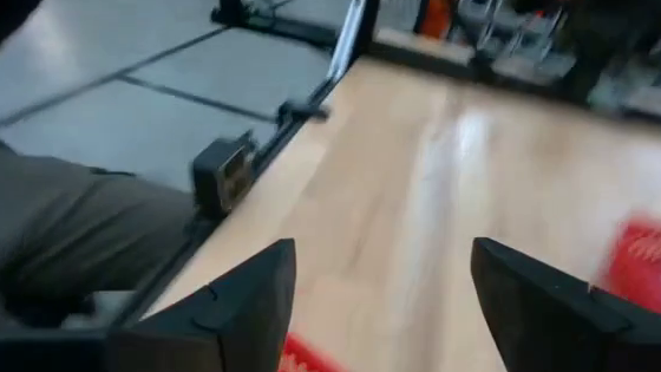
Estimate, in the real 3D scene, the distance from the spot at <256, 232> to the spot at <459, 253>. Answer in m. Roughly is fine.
0.17

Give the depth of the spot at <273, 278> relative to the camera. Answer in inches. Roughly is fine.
3

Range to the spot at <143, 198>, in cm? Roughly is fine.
60

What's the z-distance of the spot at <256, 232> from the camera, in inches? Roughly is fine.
12

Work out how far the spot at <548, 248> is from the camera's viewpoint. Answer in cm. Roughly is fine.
33

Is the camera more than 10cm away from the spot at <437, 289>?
Yes

